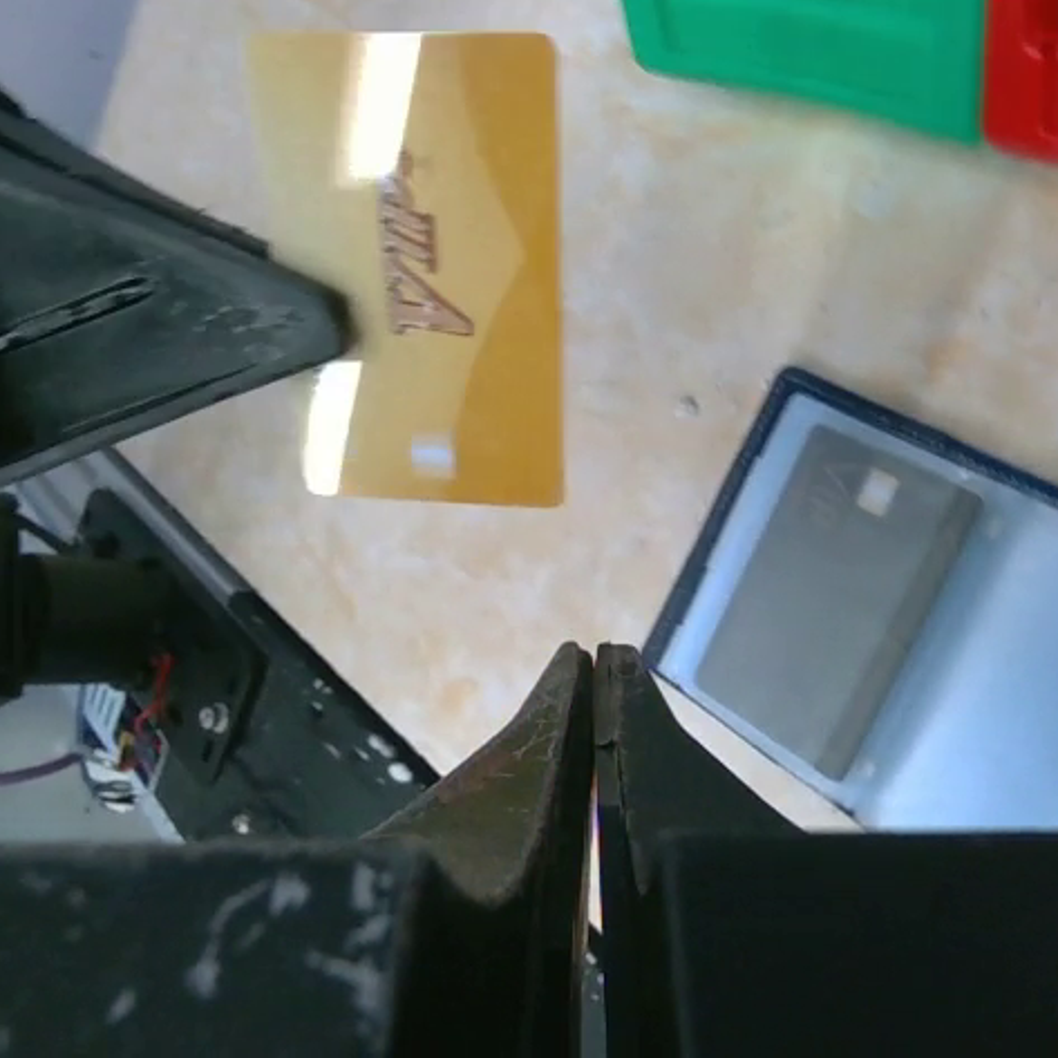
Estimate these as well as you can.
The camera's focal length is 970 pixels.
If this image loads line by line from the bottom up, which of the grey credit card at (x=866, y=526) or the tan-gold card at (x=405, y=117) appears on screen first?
the grey credit card
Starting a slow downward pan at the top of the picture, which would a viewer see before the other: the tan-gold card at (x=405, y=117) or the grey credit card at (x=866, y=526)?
the tan-gold card
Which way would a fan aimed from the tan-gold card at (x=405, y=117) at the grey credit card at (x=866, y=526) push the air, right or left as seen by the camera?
right
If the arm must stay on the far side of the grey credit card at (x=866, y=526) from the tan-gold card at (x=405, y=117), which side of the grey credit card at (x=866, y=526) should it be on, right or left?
right
